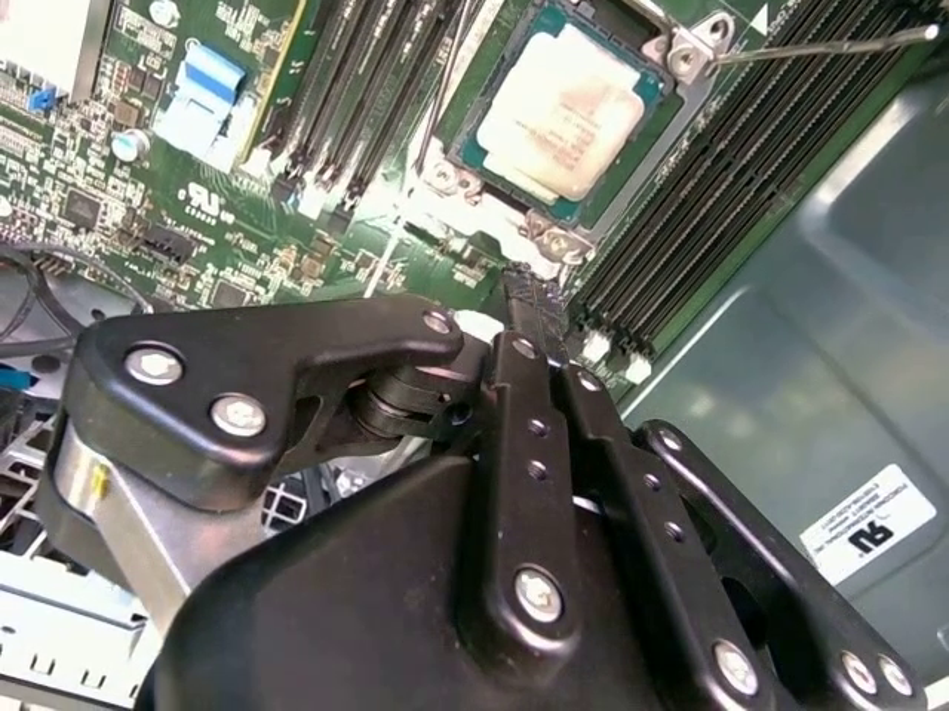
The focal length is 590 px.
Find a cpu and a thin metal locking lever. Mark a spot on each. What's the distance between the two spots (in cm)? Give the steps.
Cpu: at (570, 113), depth ~ 18.5 cm
Thin metal locking lever: at (829, 45), depth ~ 13.7 cm
Difference across the image ~ 5.3 cm
Depth difference = 18.5 - 13.7 = 4.8 cm
Total distance = sqrt(difference across the image**2 + depth difference**2) = sqrt(5.3**2 + 4.8**2) = 7.2 cm
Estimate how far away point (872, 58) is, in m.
0.18
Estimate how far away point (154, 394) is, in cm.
6.6
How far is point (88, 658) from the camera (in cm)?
22.2
